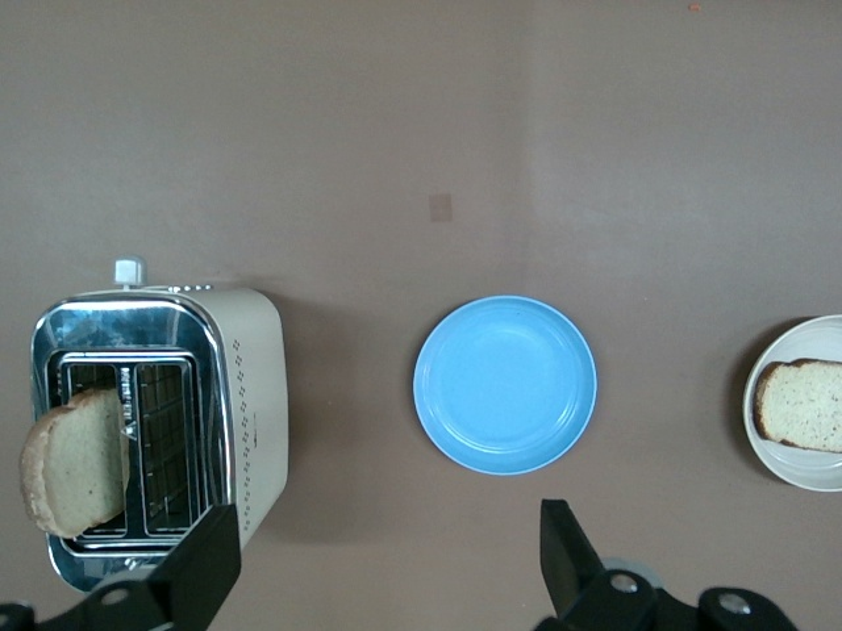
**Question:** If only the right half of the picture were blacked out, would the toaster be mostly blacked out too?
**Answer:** No

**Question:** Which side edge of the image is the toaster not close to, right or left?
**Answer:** Right

